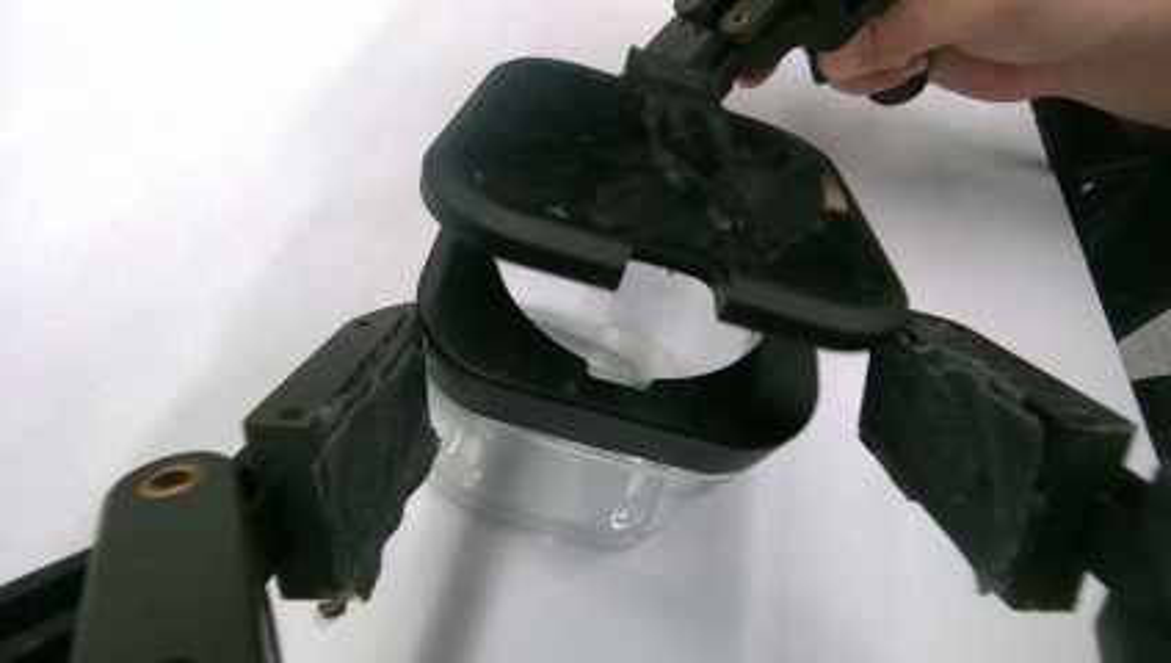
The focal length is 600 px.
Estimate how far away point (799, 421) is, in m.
0.105
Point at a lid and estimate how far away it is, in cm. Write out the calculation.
Pixel: (592, 175)
Edge pixels: (444, 134), (885, 260)
Span in pixels = sqrt((885 - 444)^2 + (260 - 134)^2) = 459 px
True span ≈ 6.6 cm
Distance from the camera = focal length * true span / span in pixels = 600 * 6.6 / 459 = 8.6 cm
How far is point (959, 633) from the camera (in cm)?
17.3
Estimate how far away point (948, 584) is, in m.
0.181
